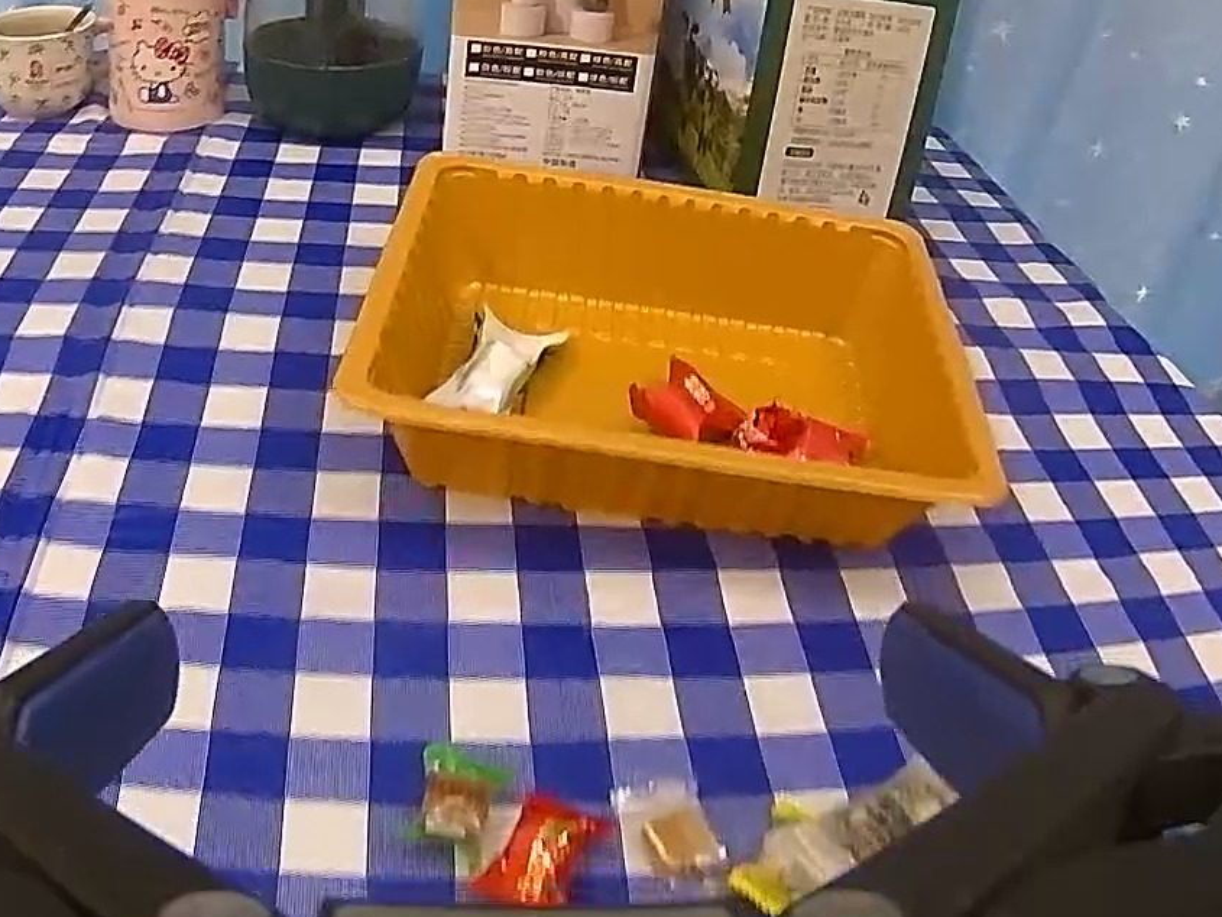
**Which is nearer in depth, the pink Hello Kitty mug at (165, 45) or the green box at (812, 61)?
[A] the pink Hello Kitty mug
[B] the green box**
B

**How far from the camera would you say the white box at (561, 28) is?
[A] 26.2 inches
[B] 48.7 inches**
A

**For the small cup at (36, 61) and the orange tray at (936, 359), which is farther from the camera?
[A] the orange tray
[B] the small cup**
B

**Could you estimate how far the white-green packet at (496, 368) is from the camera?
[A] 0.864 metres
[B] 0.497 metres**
B

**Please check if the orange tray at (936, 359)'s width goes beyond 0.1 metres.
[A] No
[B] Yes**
B

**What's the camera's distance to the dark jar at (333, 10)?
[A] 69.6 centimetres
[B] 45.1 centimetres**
A

